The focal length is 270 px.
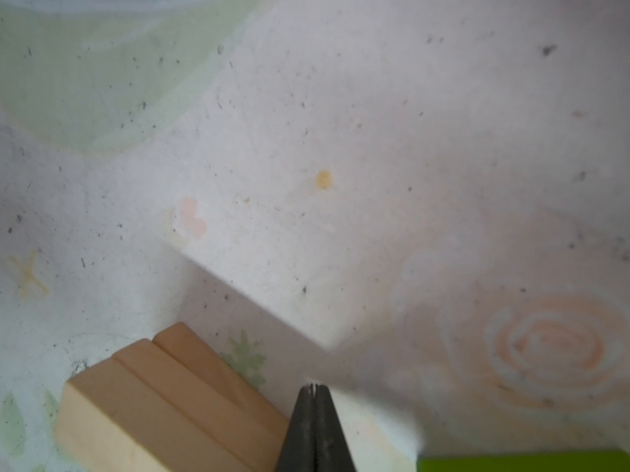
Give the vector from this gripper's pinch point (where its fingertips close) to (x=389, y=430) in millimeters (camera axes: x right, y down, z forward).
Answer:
(29, 13, 4)

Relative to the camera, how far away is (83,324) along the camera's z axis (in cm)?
14.0

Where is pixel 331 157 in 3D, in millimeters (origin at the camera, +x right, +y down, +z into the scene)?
(6, -25, 94)

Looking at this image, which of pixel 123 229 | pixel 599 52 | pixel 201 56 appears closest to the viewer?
pixel 599 52

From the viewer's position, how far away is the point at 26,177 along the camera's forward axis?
0.141 metres

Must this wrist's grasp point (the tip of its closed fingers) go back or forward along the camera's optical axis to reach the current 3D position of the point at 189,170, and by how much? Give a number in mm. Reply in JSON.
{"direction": "forward", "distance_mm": 19}

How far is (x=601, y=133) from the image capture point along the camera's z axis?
7.2cm

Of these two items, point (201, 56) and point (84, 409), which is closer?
point (84, 409)

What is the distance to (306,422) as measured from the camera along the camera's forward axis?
71 millimetres

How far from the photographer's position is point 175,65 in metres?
0.108

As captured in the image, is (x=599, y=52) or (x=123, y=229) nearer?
(x=599, y=52)

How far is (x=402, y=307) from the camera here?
0.091 metres

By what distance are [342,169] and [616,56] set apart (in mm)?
75

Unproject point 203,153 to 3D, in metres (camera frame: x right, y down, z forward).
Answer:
(-0.045, -0.031, 0.108)

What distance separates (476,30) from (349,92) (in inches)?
1.50

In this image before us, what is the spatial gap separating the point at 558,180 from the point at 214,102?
0.117 meters

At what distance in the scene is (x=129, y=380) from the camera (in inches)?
3.39

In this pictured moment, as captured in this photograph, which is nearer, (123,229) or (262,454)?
(262,454)

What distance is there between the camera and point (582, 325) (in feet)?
0.251

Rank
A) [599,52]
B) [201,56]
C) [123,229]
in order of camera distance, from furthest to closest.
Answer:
[123,229] > [201,56] > [599,52]

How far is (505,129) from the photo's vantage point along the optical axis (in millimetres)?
79

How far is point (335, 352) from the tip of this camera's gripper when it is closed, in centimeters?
1.8

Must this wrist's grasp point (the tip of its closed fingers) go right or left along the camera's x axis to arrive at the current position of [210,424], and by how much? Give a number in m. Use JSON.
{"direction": "left", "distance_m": 0.034}

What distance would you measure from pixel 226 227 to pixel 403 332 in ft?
0.255

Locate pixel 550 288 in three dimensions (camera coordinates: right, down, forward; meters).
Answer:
(0.070, 0.015, 0.078)

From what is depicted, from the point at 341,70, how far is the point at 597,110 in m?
0.071

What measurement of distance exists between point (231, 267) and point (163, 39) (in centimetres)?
8.9
